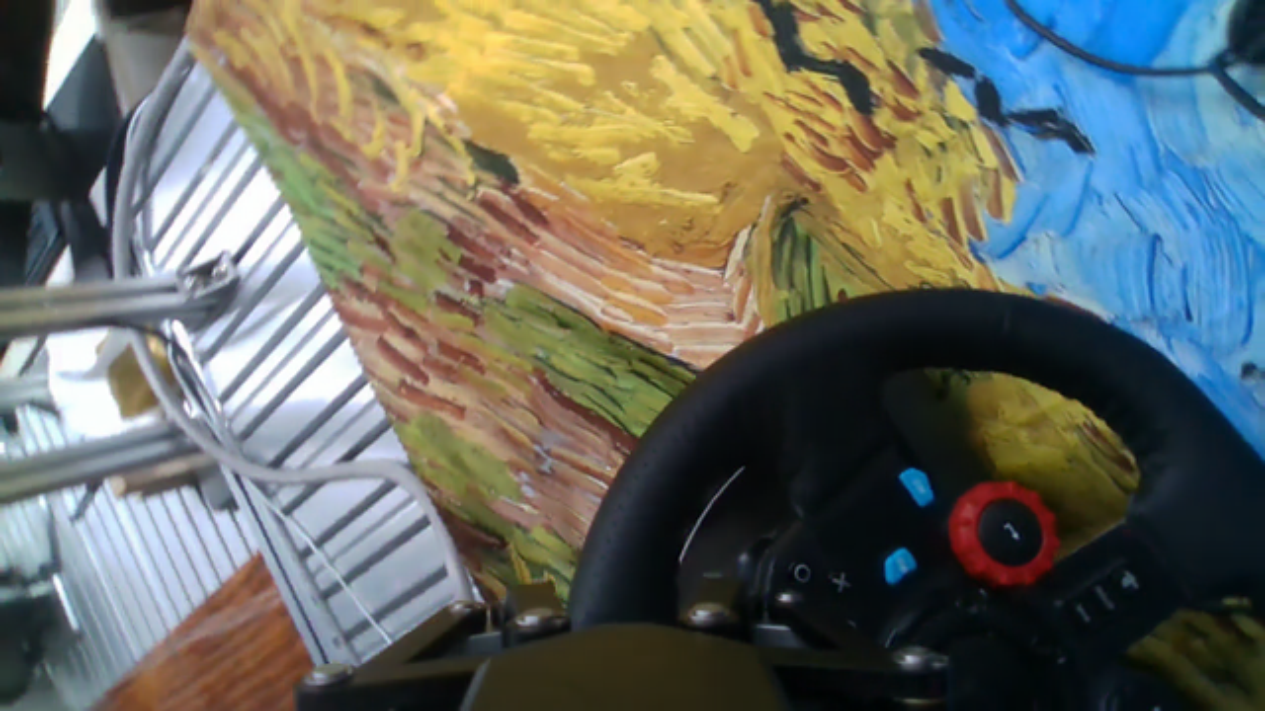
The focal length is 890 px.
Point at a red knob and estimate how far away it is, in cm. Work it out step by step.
Position in the image: (1003, 540)
Endpoints: (949, 534), (1054, 534)
Apparent size = 1054 - 949 = 105 px
True size: about 3.4 cm
Distance = focal length * true size / apparent size = 890 * 3.4 / 105 = 28.8 cm
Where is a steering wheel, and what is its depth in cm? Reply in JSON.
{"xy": [775, 415], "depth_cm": 29.5}
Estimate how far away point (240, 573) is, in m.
0.928
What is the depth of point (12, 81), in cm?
88.4
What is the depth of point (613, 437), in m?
0.556
